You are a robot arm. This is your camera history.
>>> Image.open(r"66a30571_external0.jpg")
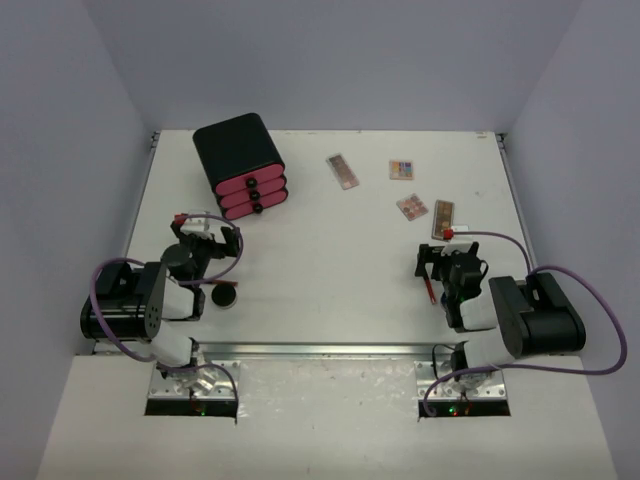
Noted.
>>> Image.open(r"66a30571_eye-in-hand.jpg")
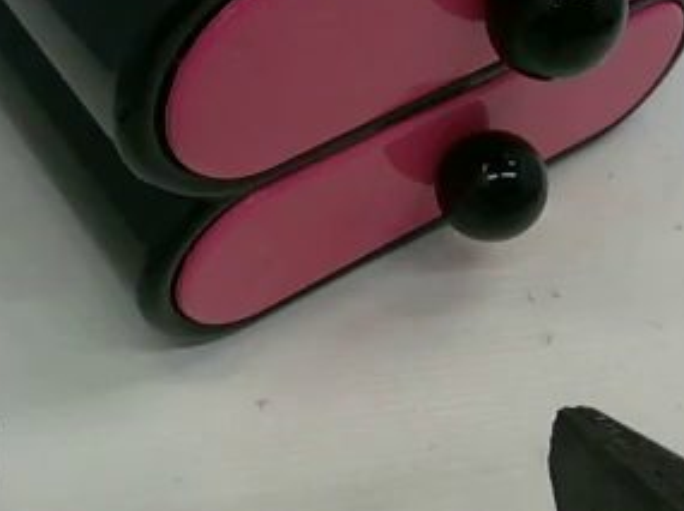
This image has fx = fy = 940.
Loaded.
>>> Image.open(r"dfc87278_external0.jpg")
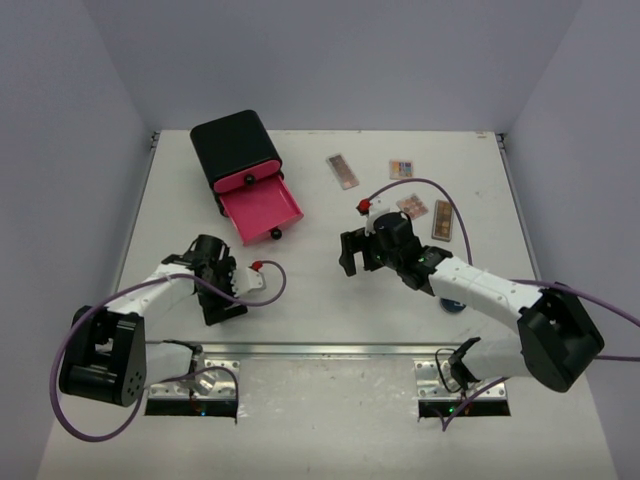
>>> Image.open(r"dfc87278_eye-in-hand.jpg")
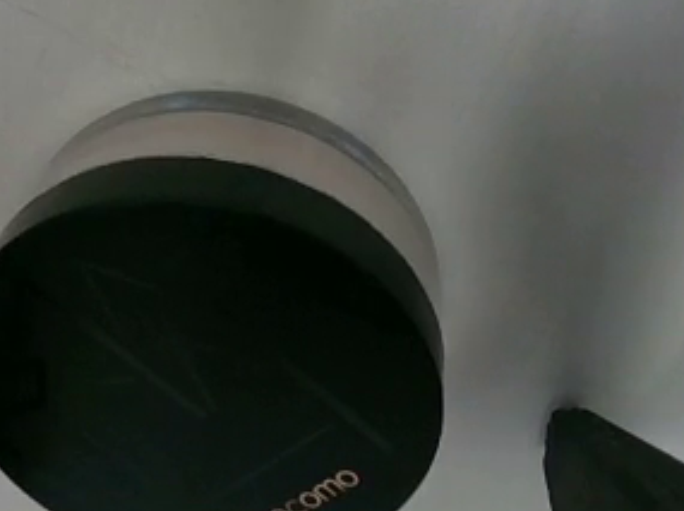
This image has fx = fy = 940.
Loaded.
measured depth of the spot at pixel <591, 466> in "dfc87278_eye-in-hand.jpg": 130mm
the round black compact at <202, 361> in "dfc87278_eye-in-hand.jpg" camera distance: 114mm
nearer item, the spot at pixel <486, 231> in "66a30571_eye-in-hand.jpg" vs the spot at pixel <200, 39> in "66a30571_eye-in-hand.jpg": the spot at pixel <200, 39> in "66a30571_eye-in-hand.jpg"
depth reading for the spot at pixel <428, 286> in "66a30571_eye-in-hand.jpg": 276mm
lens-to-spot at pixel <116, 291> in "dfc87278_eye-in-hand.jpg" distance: 110mm
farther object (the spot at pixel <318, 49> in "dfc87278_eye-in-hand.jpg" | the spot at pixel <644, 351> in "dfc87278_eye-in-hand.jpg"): the spot at pixel <644, 351> in "dfc87278_eye-in-hand.jpg"
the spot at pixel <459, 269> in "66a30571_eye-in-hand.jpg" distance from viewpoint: 280mm
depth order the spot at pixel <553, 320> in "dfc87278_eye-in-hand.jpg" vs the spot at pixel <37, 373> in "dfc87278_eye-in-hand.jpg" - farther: the spot at pixel <553, 320> in "dfc87278_eye-in-hand.jpg"
